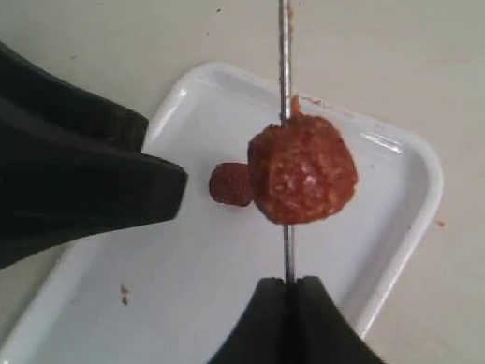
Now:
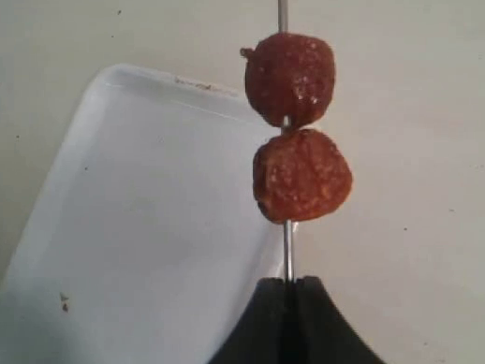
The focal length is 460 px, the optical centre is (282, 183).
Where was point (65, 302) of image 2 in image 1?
[125, 295]
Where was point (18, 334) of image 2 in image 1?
[68, 320]
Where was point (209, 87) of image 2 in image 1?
[318, 102]
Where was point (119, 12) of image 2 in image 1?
[219, 10]
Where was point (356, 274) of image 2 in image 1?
[468, 325]
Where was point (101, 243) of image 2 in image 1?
[175, 241]
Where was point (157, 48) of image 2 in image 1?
[258, 53]
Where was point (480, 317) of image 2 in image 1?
out of view
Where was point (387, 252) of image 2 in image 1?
out of view
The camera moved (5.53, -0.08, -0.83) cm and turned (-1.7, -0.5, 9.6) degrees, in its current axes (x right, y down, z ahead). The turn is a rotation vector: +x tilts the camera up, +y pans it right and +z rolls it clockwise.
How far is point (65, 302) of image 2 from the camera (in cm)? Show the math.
Match in image 1: (125, 295)
Lens distortion: small
With the camera's turn undone = (125, 295) rotated by (1.7, 0.5, -9.6) degrees = (150, 304)
Parallax in x = 150 - 65 = 85 px
Pixels from centre = 150 - 282 = -132 px
Depth = (focal length × move right - pixels from centre × move ahead) / parallax = (460 × 5.53 - (-132) × (-0.83)) / 85 = (2543.8 - 109.56) / 85 = 2434.24 / 85 = 28.6 cm
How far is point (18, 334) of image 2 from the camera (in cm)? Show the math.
Match in image 1: (68, 320)
Lens distortion: small
With the camera's turn undone = (68, 320) rotated by (1.7, 0.5, -9.6) degrees = (99, 338)
Parallax in x = 99 - 18 = 81 px
Pixels from centre = 99 - 282 = -183 px
Depth = (focal length × move right - pixels from centre × move ahead) / parallax = (460 × 5.53 - (-183) × (-0.83)) / 81 = (2543.8 - 151.89) / 81 = 2391.91 / 81 = 29.5 cm
